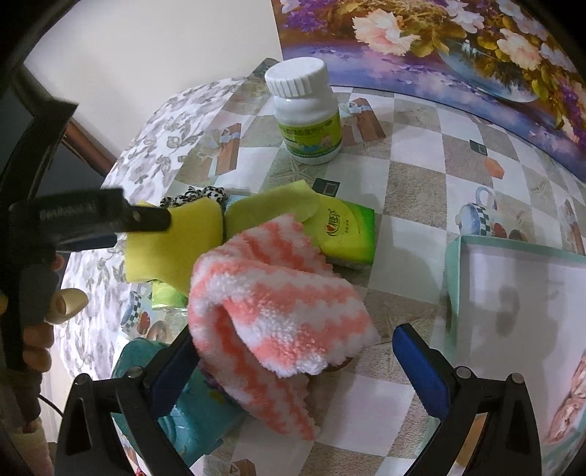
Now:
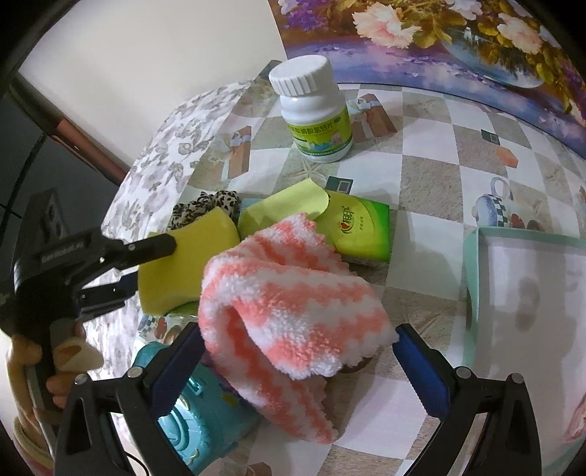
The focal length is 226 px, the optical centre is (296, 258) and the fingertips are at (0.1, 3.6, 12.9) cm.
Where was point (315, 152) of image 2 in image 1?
[304, 153]
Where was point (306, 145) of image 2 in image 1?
[295, 146]
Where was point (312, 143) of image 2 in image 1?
[302, 144]
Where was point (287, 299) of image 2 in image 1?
[276, 300]
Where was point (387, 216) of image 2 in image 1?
[372, 220]
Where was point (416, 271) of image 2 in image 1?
[398, 275]
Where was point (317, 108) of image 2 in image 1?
[310, 110]
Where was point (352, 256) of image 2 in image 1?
[336, 258]
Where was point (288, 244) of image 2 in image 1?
[275, 244]
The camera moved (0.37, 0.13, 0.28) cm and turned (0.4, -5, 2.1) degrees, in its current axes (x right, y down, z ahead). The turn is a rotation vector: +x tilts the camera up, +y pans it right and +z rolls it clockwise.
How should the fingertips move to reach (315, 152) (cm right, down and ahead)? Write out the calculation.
Same point in image 1: (304, 153)
Lens distortion: small
Without the rotation = (304, 153) rotated by (-0.4, 5, -2.1) degrees = (320, 154)
Disparity in x = 320 - 315 = 5 px, too small to triangulate
Depth ~ 19.9 cm
Right of the camera ~ 1.8 cm
Down from the camera ~ -10.2 cm
Offset = (right, down, depth) - fingertips = (1.8, -10.2, 19.9) - (0.1, 3.6, 12.9) = (1.7, -13.8, 7.0) cm
Would the fingertips close on that exact spot? no
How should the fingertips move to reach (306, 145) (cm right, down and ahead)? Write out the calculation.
Same point in image 1: (295, 146)
Lens distortion: small
Without the rotation = (295, 146) rotated by (-0.4, 5, -2.1) degrees = (311, 147)
Disparity in x = 311 - 306 = 5 px, too small to triangulate
Depth ~ 19.6 cm
Right of the camera ~ 0.9 cm
Down from the camera ~ -10.7 cm
Offset = (right, down, depth) - fingertips = (0.9, -10.7, 19.6) - (0.1, 3.6, 12.9) = (0.8, -14.3, 6.7) cm
Would the fingertips close on that exact spot? no
